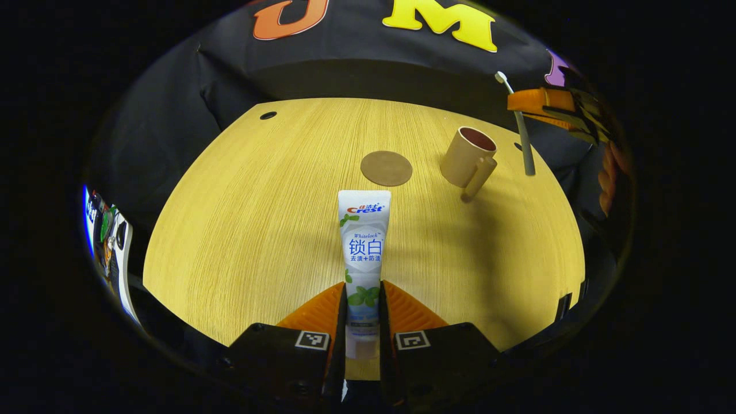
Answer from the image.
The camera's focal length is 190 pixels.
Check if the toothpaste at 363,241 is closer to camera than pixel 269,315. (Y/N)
Y.
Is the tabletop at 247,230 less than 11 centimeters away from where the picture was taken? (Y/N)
N.
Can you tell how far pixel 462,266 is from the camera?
22.2 centimeters.
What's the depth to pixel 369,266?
11.9 centimeters.
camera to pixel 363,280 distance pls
11.8 centimeters.
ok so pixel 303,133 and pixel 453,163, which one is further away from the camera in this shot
Pixel 303,133.
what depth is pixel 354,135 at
36.3 centimeters.
